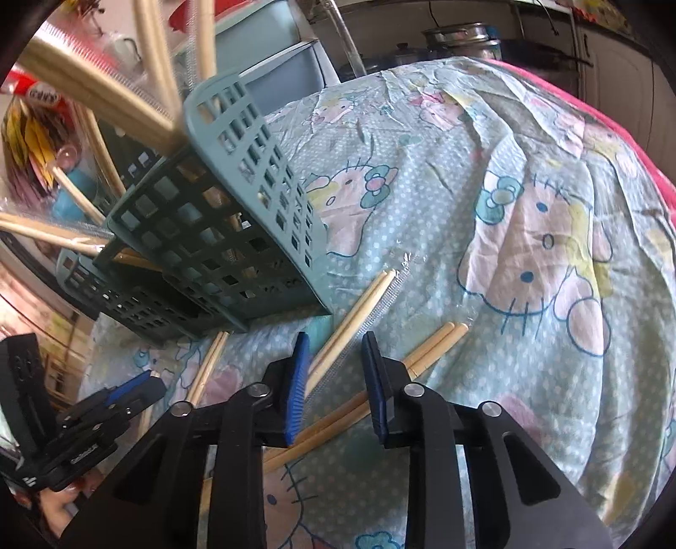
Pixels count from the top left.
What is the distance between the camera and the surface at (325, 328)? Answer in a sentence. The surface at (325, 328) lies at roughly 0.135 meters from the camera.
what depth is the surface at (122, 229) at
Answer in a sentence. The depth of the surface at (122, 229) is 0.082 meters.
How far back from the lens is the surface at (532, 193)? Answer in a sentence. The camera is separated from the surface at (532, 193) by 0.114 meters.
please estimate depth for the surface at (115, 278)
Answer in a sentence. The distance from the camera to the surface at (115, 278) is 0.110 meters.
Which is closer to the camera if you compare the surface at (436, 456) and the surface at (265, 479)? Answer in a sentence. Between the surface at (436, 456) and the surface at (265, 479), the one closer to the camera is the surface at (436, 456).
